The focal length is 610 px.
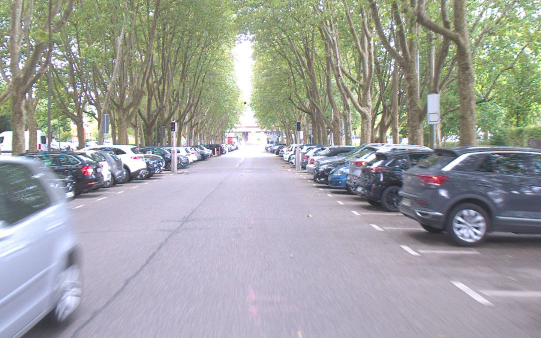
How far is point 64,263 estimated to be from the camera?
4.96m

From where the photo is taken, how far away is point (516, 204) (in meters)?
9.45

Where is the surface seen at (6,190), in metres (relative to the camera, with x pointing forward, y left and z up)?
(4.68, 2.03, -0.16)

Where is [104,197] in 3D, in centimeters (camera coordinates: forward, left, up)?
(1911, 521, -84)

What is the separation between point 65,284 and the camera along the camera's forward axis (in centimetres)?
507

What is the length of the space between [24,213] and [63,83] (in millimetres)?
66010

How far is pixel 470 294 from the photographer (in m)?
6.30

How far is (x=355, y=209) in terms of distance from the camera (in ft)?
47.5

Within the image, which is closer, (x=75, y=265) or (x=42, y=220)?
(x=42, y=220)

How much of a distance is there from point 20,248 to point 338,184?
52.7ft

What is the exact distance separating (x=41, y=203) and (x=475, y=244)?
690 centimetres

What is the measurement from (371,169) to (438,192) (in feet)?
18.0

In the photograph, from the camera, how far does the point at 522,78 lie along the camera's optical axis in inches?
2134

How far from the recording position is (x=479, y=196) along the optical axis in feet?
30.9

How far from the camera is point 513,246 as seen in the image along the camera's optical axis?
30.9ft

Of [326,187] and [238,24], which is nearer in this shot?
[326,187]

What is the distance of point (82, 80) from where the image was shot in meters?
70.0

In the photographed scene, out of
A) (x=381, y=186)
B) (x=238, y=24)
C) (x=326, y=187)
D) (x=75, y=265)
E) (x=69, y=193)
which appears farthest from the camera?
(x=238, y=24)

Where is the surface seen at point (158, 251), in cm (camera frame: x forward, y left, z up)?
(883, 163, -113)

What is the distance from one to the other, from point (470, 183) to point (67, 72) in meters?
64.0

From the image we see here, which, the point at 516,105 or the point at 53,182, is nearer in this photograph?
the point at 53,182

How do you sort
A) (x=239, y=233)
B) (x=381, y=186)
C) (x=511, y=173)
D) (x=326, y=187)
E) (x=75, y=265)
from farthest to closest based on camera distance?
(x=326, y=187) > (x=381, y=186) > (x=239, y=233) > (x=511, y=173) > (x=75, y=265)

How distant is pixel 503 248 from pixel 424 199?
1.36 m
